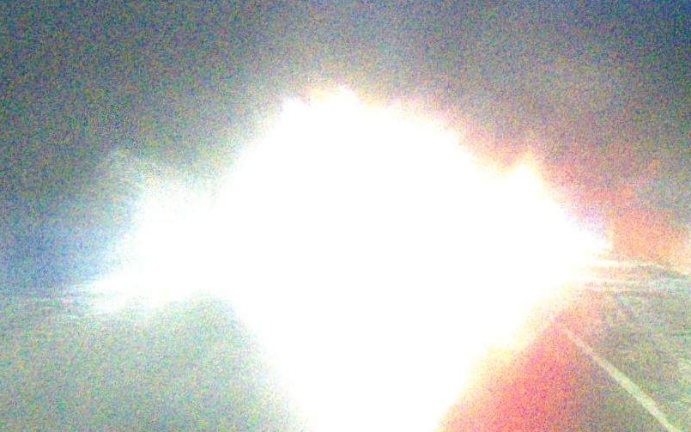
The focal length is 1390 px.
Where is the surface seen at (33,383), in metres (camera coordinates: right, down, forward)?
(-1.57, 0.81, 7.36)

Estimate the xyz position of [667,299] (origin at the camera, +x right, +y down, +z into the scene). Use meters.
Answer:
(6.25, 1.56, 26.52)

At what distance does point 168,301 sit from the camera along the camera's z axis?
956 inches

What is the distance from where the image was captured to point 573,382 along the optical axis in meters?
12.9

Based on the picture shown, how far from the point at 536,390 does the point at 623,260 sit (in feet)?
120

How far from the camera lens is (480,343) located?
24140 millimetres

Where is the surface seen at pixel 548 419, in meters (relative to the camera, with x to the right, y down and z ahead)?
(1.56, 1.50, 10.59)

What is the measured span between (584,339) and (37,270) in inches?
759

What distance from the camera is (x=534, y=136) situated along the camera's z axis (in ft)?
173

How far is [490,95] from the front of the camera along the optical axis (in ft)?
173

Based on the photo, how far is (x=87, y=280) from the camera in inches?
1249

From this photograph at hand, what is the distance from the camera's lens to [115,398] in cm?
936

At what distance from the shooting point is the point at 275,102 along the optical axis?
174ft

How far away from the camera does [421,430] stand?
10238mm

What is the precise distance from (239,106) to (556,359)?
38.8 m

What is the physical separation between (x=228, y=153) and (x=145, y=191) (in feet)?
11.9

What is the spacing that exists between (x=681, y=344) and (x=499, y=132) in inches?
1428
